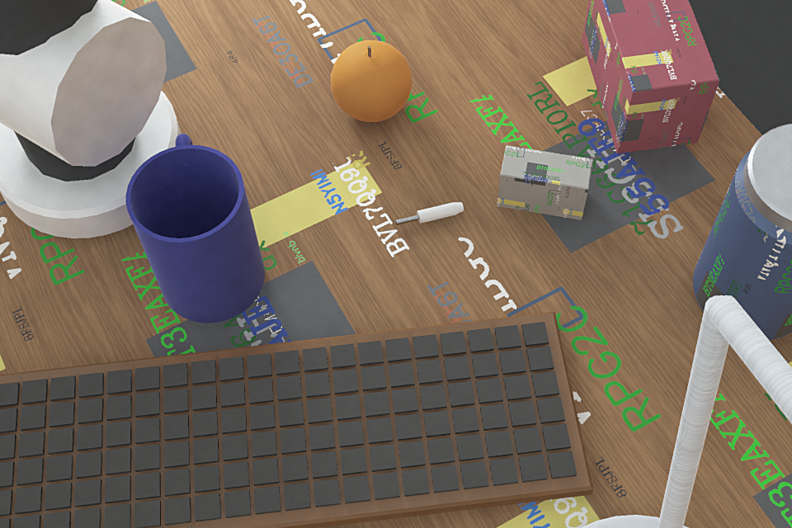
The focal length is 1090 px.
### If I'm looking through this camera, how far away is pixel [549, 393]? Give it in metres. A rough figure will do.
Roughly 0.73 metres.

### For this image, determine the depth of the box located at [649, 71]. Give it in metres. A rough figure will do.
Roughly 0.79 metres.

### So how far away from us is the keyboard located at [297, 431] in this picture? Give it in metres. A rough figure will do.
Roughly 0.72 metres.

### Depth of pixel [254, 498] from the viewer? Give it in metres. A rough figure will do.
Roughly 0.69 metres.

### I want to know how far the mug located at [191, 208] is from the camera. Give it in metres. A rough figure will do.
Roughly 0.78 metres.

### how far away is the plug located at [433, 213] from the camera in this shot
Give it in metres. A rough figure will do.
Roughly 0.81 metres.

